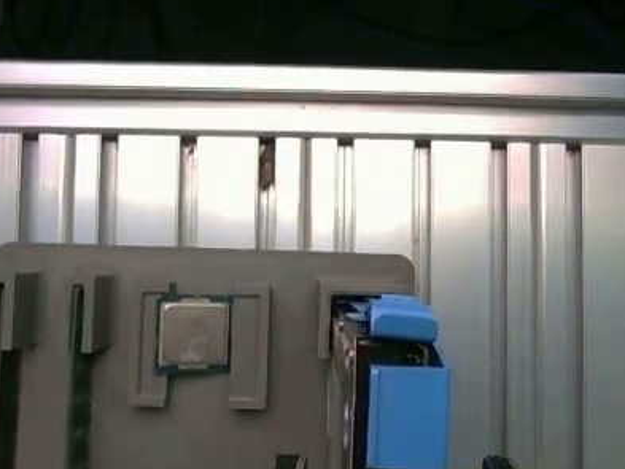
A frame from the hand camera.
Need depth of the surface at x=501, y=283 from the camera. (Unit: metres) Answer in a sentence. The estimated depth of the surface at x=501, y=283 from the camera is 0.319 m.
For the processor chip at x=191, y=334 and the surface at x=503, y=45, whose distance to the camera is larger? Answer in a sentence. Between the processor chip at x=191, y=334 and the surface at x=503, y=45, the object deeper in the scene is the surface at x=503, y=45.
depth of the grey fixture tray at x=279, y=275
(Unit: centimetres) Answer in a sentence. The grey fixture tray at x=279, y=275 lies at roughly 31.1 cm from the camera.
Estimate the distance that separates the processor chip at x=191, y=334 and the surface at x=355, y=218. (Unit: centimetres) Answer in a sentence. The actual distance between the processor chip at x=191, y=334 and the surface at x=355, y=218 is close to 9.9 cm.
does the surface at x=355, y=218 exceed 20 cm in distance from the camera yes
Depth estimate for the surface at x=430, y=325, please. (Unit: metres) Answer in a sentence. Measured from the camera, the surface at x=430, y=325 is 0.153 m away.
